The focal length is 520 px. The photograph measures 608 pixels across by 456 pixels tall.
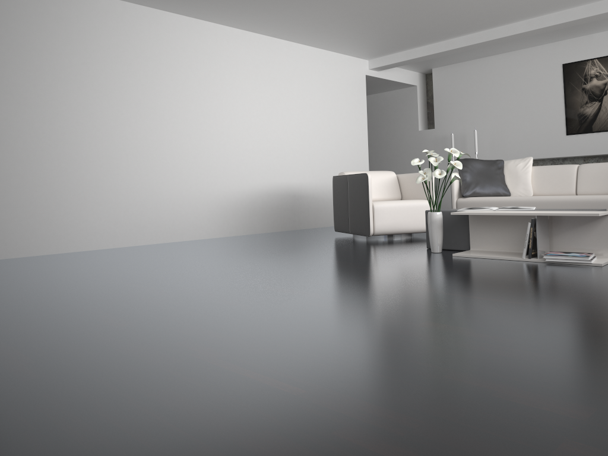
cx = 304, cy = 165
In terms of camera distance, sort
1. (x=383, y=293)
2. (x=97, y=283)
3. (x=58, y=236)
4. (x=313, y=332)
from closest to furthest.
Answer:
(x=313, y=332), (x=383, y=293), (x=97, y=283), (x=58, y=236)

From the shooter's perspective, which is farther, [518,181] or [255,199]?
[255,199]

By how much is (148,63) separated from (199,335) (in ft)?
13.8

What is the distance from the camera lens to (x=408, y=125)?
9.15 metres

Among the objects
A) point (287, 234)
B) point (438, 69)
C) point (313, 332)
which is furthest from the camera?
point (438, 69)

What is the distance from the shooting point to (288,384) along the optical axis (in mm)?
1359

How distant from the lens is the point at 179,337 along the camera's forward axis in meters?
1.84

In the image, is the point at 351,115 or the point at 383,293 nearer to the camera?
the point at 383,293

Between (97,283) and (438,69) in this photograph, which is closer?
(97,283)

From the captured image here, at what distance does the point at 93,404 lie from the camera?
1.26 m

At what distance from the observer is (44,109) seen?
15.6 ft

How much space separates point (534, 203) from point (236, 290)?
361cm

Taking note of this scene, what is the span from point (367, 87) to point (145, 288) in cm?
683

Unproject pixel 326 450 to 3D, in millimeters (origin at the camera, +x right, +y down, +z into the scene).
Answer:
(43, 549, 1005)

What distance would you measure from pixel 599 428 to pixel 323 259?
281 centimetres

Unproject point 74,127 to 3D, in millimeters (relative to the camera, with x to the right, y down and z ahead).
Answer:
(-2165, -358, 4932)

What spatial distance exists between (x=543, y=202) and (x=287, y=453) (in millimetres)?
4739

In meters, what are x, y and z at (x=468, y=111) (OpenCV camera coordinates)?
(2.62, -0.86, 8.33)

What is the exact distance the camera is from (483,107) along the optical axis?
8142 millimetres

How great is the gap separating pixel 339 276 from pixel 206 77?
3653mm

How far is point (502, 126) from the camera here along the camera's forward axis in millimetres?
7919

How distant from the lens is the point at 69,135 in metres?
4.89

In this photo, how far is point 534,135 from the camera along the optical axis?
7573 millimetres
